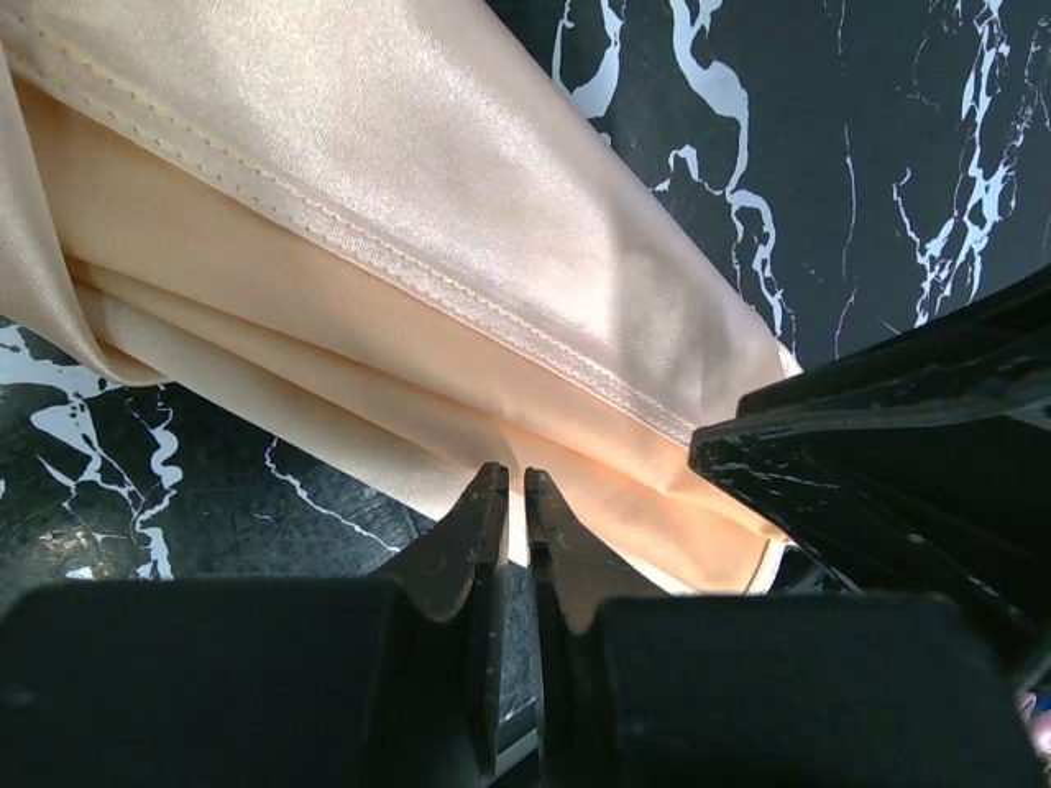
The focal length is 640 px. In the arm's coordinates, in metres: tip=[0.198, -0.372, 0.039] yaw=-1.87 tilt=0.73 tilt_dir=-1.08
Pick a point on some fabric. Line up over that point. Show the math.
Fabric: at (381, 253)
Spot straight below the gripper: (499, 467)
Offset right in the picture ≈ -0.026 m
Offset up in the picture ≈ 0.053 m
Picture right, in the arm's axes = (cos(yaw), sin(yaw)) = (cos(-1.87), sin(-1.87)) = (-0.295, -0.956)
Picture up, in the arm's axes = (-sin(yaw), cos(yaw)) = (0.956, -0.295)
Move = offset right * picture right + offset up * picture up = -0.026 * (-0.295, -0.956) + 0.053 * (0.956, -0.295) = (0.058, 0.009) m
Target = tip + move = (0.198, -0.372) + (0.058, 0.009) = (0.256, -0.363) m
Distance to move = sqrt(0.058^2 + 0.009^2) = 0.059 m
Lined up before moving (within 0.02 m)? 0.059 >= 0.02, so no
